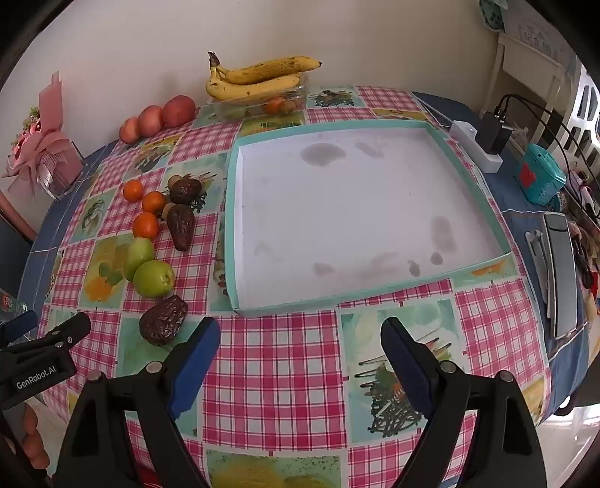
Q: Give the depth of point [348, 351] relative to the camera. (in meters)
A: Somewhere near 0.177 meters.
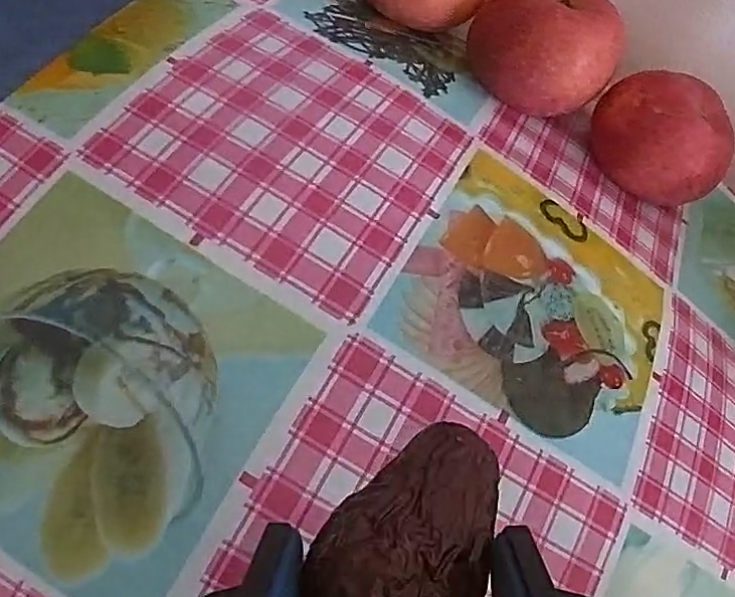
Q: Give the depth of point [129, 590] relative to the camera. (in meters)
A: Somewhere near 0.147 meters.
